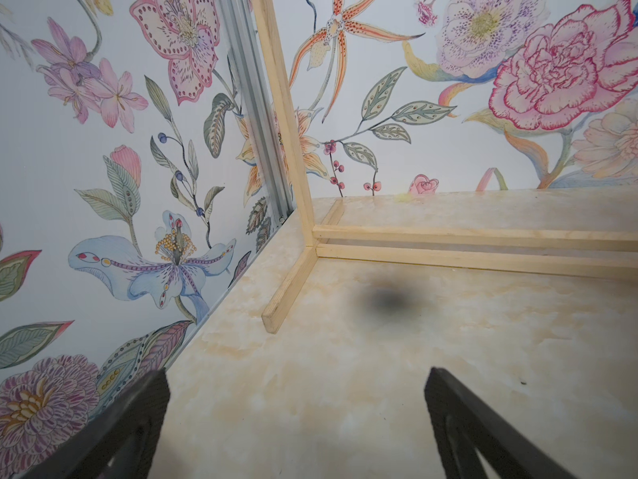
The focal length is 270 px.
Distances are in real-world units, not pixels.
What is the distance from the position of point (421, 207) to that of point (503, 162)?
0.13 m

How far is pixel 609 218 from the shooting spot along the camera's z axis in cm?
35.7

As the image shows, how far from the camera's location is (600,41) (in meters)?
0.35

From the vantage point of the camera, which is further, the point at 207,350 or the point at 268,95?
the point at 268,95

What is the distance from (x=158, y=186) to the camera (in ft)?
1.08

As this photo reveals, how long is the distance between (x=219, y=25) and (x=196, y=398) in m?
0.49

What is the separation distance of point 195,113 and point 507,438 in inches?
17.17

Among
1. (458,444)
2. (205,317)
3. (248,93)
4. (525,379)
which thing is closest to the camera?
(458,444)

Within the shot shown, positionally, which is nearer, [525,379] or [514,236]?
[525,379]

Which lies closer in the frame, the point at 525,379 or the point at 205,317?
the point at 525,379

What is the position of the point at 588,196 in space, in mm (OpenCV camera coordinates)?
(373, -57, 403)

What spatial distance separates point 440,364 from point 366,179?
0.35 meters

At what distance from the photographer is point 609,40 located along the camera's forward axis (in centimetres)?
34.4

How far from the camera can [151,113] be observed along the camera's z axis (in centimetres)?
31.4

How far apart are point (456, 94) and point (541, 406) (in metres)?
0.38

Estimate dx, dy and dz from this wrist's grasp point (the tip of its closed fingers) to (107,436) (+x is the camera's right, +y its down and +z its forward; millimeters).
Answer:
(-46, -2, -31)

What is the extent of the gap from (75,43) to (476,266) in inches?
18.35

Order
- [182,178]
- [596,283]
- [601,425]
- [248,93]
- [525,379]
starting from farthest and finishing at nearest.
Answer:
[248,93], [182,178], [596,283], [525,379], [601,425]

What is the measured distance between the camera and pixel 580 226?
0.35 m

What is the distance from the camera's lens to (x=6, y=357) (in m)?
0.20

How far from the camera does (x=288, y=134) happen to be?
11.90 inches

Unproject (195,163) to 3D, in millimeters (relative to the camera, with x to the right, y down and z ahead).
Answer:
(-183, -106, 380)

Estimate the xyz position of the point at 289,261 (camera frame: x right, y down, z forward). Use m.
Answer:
(-0.045, 0.029, 0.389)

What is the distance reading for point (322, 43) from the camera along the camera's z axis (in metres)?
0.43

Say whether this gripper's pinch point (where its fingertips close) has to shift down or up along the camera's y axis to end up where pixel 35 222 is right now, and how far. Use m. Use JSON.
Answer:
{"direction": "up", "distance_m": 0.063}

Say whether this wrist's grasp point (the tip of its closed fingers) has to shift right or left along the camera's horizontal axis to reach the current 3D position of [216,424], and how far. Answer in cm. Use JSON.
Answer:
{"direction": "left", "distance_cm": 7.7}

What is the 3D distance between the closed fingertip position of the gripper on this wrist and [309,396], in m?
0.15
